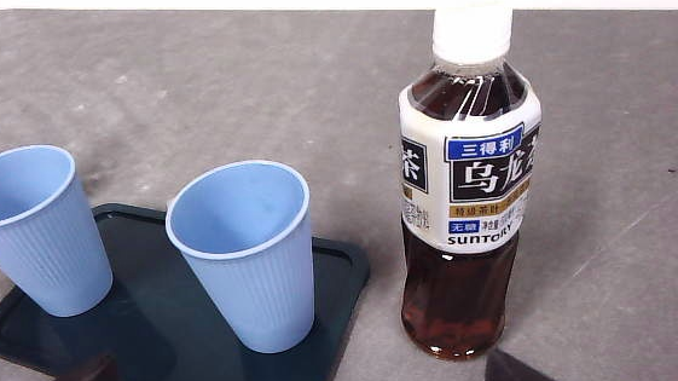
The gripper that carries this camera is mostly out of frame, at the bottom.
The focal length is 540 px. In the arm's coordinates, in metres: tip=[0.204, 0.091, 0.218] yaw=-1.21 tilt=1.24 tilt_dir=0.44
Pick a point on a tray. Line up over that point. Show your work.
Tray: pixel (146, 350)
Going straight down, the gripper lands: below the picture
Gap right in the picture ≈ -0.146 m
Gap up in the picture ≈ 0.160 m
Picture right, in the arm's axes = (cos(yaw), sin(yaw)) = (cos(-1.21), sin(-1.21)) = (0.353, -0.936)
Picture up, in the arm's axes = (-sin(yaw), cos(yaw)) = (0.936, 0.353)
Move = gap right × picture right + gap up × picture up = -0.146 × (0.353, -0.936) + 0.160 × (0.936, 0.353) = (0.098, 0.193) m
New position = tip + move = (0.204, 0.091) + (0.098, 0.193) = (0.302, 0.284) m
Distance to move = √(0.098² + 0.193²) = 0.216 m
Lined up before the move (within 0.02 m)? 0.216 ≥ 0.02, so no
